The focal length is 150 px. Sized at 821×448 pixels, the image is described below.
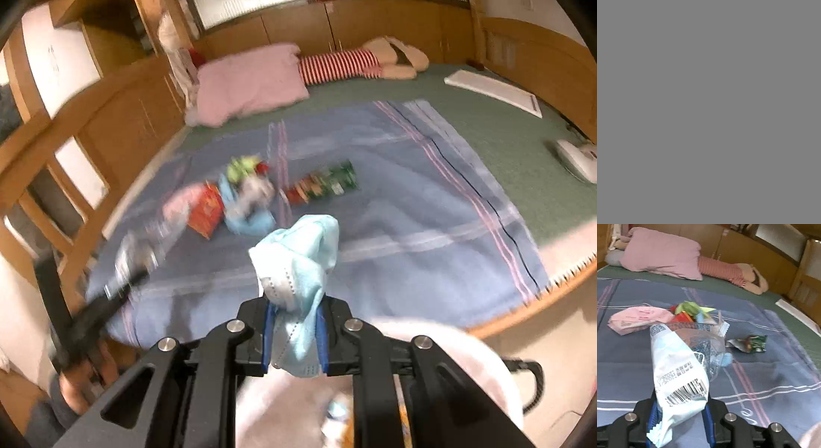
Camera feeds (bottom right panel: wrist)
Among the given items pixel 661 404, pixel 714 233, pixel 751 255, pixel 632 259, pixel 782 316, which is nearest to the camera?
pixel 661 404

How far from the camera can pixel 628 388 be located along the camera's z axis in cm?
20.6

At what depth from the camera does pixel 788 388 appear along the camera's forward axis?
1.136 ft

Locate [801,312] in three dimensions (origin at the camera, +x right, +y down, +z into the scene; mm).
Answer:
(969, -255, 1376)

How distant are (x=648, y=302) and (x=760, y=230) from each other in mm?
1556

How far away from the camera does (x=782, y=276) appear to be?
1635 millimetres

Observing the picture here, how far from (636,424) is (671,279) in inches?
30.63

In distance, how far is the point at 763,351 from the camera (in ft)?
1.446

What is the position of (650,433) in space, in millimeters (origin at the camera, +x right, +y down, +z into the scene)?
(-29, 51, 64)

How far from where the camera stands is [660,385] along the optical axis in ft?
0.298

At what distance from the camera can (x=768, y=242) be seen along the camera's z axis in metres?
1.391

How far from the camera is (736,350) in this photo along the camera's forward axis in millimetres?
396

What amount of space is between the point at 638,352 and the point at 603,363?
0.072m

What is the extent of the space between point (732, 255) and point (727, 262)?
8.3 cm

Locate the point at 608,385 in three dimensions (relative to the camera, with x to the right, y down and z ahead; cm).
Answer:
(-15.4, 7.6, 19.2)

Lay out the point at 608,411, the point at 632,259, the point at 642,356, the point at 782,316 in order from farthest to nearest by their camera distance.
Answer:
the point at 782,316
the point at 632,259
the point at 642,356
the point at 608,411

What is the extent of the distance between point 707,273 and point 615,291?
2.477ft

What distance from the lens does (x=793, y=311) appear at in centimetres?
121.0

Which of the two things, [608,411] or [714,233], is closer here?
[608,411]

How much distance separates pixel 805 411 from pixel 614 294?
2.194 ft

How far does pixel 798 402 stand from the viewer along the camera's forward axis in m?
0.316

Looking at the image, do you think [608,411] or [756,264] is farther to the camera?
[756,264]

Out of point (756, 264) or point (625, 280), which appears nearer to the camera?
point (625, 280)
